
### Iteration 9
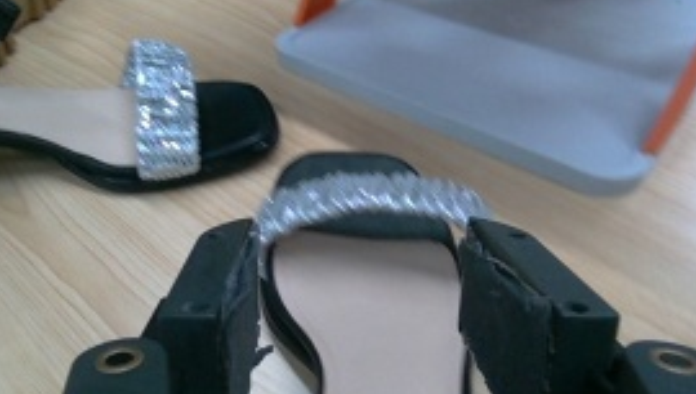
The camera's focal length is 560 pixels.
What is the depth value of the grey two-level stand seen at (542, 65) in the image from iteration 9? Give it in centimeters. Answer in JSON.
{"estimate_cm": 35.2}

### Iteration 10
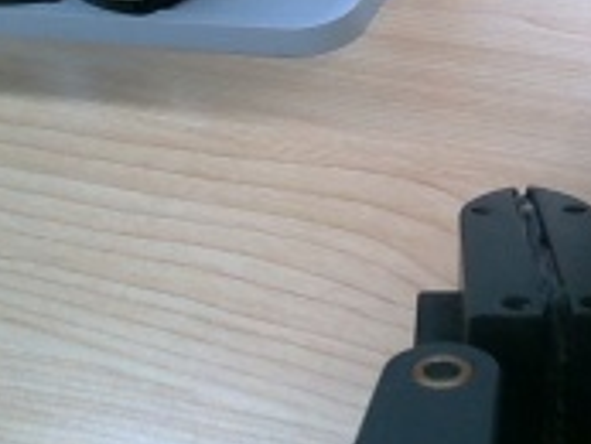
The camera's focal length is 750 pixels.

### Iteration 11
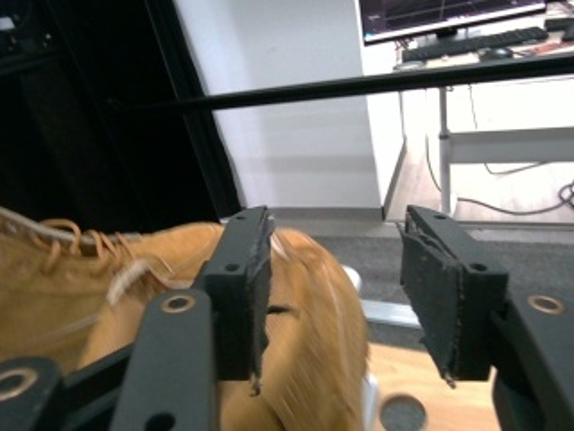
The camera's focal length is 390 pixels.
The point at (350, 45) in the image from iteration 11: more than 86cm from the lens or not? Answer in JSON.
{"estimate": true}
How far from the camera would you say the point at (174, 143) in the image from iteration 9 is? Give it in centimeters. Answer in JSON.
{"estimate_cm": 27.8}
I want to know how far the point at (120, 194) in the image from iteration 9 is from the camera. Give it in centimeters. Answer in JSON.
{"estimate_cm": 29.2}
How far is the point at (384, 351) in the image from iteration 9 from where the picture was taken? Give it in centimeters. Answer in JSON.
{"estimate_cm": 20.1}
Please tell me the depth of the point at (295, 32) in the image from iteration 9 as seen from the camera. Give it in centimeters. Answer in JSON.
{"estimate_cm": 39.1}
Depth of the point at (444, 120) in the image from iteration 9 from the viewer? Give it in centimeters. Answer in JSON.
{"estimate_cm": 31.6}
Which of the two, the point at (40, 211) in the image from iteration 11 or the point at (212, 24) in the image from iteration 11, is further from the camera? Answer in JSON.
{"estimate": "point at (212, 24) in the image from iteration 11"}
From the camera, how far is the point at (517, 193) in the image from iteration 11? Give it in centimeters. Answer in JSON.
{"estimate_cm": 174.3}
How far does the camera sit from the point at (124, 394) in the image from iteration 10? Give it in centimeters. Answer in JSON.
{"estimate_cm": 19.7}
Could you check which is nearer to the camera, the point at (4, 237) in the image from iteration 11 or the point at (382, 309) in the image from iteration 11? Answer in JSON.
{"estimate": "point at (4, 237) in the image from iteration 11"}
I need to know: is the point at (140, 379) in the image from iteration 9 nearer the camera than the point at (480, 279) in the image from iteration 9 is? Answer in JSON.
{"estimate": true}
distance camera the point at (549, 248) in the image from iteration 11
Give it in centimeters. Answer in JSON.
{"estimate_cm": 141.1}
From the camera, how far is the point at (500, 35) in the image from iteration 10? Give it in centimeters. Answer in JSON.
{"estimate_cm": 27.1}
